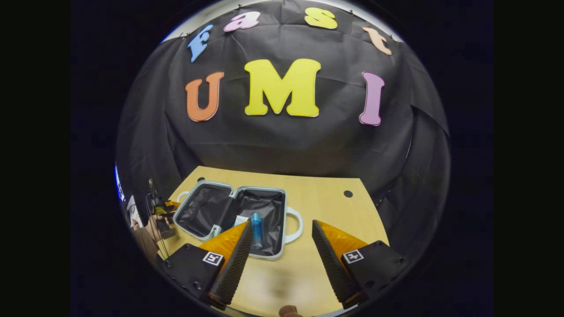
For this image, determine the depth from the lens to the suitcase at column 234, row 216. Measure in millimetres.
around 524 mm

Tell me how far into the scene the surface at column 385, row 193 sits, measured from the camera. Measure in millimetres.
around 921 mm

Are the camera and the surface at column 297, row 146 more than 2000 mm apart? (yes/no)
no

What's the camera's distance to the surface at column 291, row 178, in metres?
around 0.841 m

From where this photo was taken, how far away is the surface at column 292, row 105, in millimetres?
around 644 mm

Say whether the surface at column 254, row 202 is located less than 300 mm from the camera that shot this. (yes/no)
no

